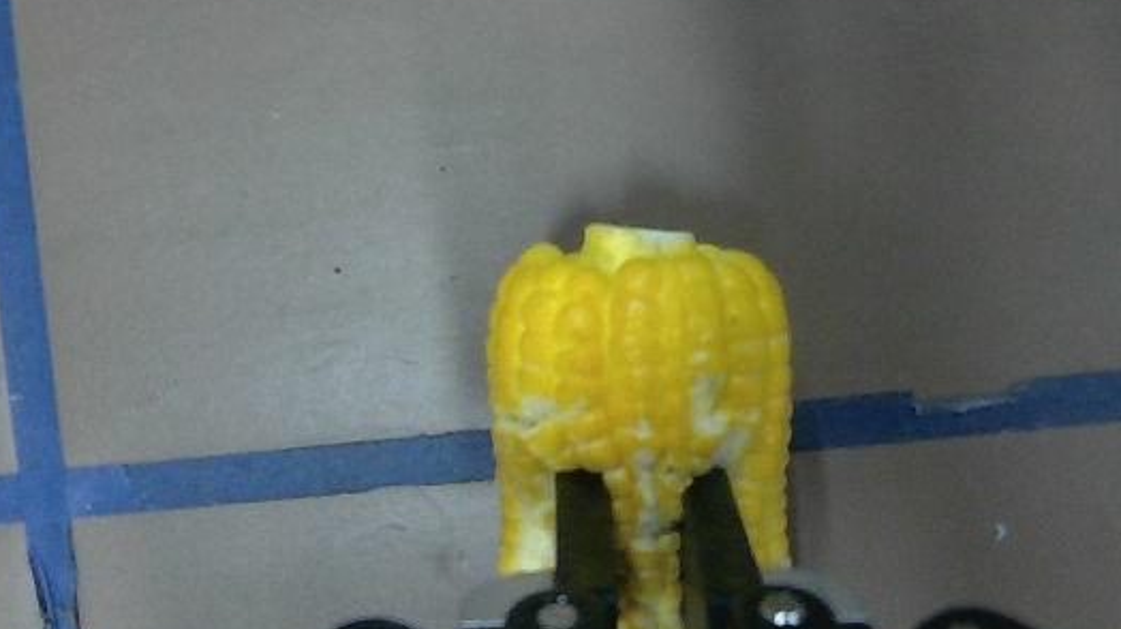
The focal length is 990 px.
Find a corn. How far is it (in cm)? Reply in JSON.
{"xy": [638, 345], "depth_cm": 15.4}
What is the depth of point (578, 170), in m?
0.197
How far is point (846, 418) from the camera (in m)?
0.194
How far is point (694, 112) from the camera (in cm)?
19.6
